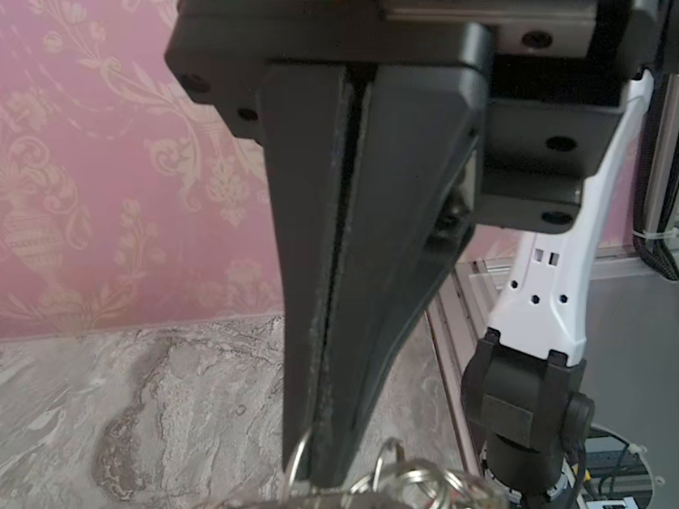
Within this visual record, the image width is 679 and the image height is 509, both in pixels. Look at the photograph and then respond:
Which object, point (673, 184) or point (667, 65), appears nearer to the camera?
point (667, 65)

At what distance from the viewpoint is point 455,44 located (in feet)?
0.347

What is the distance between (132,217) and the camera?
2.358 feet

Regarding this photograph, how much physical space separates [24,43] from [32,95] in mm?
57

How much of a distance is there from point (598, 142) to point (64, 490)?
22.79 inches

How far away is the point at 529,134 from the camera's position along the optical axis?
0.132 m

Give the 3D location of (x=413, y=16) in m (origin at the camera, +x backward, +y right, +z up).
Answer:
(-0.117, 0.015, 0.047)

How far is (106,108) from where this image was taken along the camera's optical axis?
645mm

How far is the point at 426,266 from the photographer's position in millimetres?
141

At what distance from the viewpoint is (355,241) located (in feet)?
0.352

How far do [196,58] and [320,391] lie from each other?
0.074m

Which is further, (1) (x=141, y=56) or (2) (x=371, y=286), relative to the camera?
(1) (x=141, y=56)

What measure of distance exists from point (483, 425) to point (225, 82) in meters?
0.358

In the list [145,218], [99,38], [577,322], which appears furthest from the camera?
[145,218]

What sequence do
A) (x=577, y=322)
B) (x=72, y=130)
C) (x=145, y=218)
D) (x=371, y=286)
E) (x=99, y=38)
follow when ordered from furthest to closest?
(x=145, y=218)
(x=72, y=130)
(x=99, y=38)
(x=577, y=322)
(x=371, y=286)

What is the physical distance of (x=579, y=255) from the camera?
391 millimetres

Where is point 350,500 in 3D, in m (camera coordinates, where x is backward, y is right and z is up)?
(-0.097, 0.002, -0.041)

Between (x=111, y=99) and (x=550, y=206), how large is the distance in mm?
616

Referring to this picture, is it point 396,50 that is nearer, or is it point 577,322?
point 396,50

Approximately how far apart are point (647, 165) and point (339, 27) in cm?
67.8

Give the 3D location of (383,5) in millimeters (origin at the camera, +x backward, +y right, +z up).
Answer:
(-118, 9, 50)

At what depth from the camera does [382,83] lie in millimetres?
107

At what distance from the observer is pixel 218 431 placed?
57.3 centimetres
